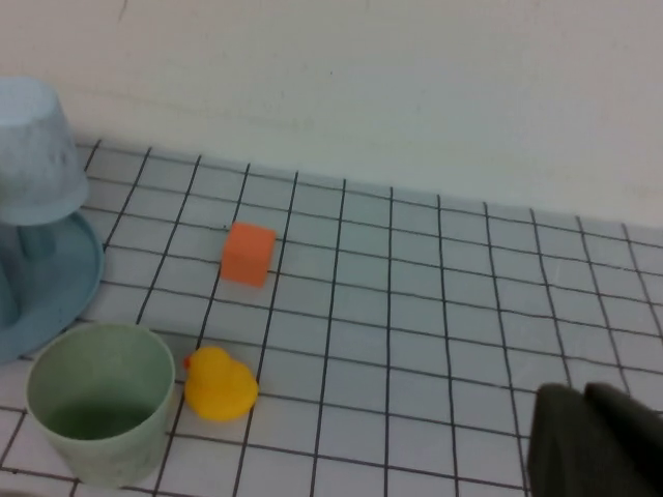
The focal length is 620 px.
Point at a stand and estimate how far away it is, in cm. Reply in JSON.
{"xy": [47, 285], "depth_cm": 47.5}
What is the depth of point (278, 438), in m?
0.423
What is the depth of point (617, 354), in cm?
52.3
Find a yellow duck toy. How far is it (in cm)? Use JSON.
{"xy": [218, 385], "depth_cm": 41.3}
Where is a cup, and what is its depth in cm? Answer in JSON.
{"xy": [98, 400], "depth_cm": 40.1}
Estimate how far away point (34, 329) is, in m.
0.445
